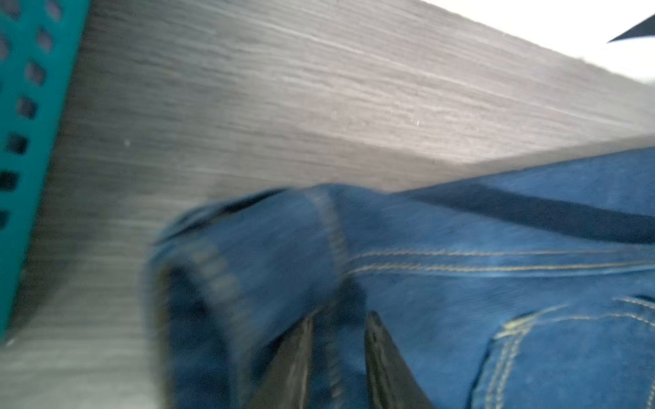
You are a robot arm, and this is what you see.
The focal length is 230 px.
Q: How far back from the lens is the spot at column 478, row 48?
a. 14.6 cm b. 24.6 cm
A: a
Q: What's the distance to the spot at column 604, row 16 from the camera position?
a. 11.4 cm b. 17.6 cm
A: b
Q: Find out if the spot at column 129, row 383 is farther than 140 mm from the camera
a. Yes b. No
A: b
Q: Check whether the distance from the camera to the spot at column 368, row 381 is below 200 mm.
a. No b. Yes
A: b
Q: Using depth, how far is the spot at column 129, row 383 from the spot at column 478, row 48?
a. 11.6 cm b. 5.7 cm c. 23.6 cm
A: c
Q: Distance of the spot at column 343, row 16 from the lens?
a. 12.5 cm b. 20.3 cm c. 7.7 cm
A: a
